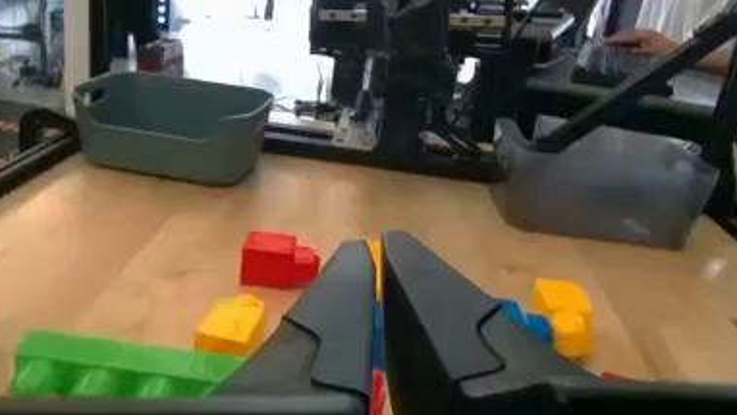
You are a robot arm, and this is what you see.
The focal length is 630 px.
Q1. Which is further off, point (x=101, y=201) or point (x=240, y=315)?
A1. Point (x=101, y=201)

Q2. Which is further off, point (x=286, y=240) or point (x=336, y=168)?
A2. Point (x=336, y=168)

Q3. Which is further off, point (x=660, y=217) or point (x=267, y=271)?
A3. Point (x=660, y=217)

